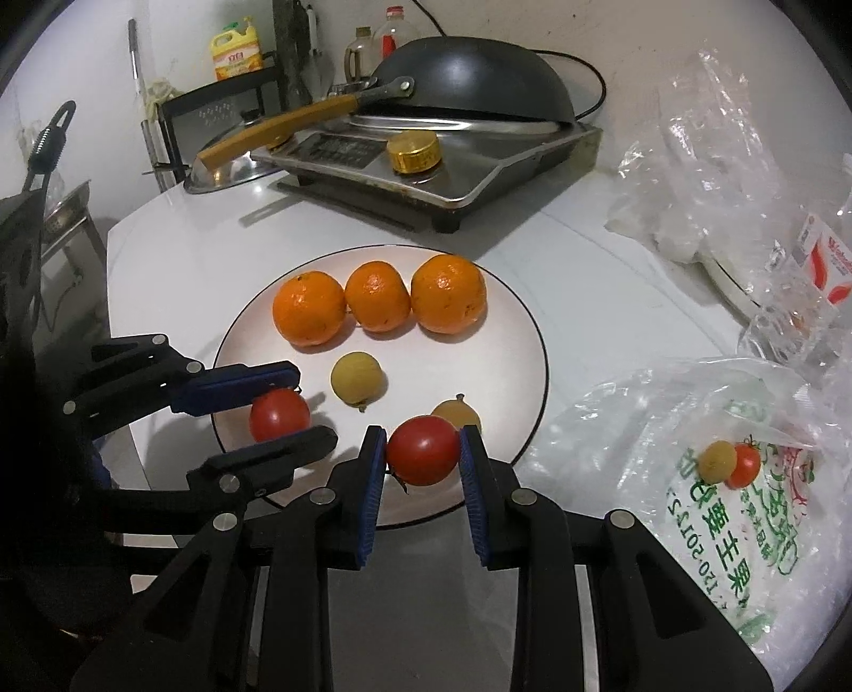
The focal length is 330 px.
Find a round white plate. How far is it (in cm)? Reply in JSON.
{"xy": [528, 323], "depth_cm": 17.1}
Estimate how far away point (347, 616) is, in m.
0.104
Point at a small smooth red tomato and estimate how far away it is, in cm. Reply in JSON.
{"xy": [424, 450], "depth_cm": 10.7}
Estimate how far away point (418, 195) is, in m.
0.214
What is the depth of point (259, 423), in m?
0.120
